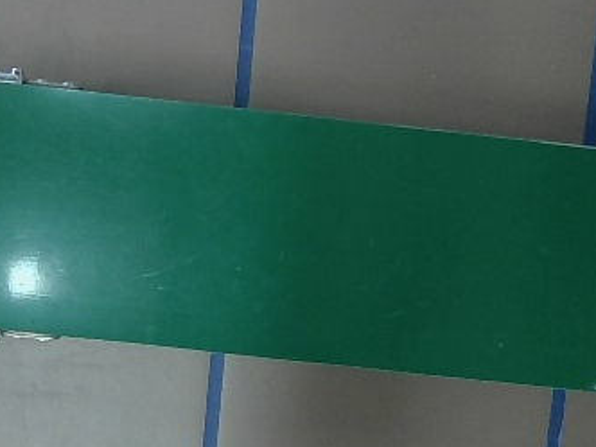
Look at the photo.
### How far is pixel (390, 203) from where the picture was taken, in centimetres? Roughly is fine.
51 centimetres.

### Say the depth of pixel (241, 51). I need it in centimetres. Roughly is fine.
57 centimetres.

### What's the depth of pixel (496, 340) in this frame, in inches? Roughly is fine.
20 inches.

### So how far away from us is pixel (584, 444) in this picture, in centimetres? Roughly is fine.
59 centimetres.

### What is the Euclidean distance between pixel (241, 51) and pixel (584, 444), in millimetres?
364 millimetres.

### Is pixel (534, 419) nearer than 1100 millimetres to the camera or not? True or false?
True.

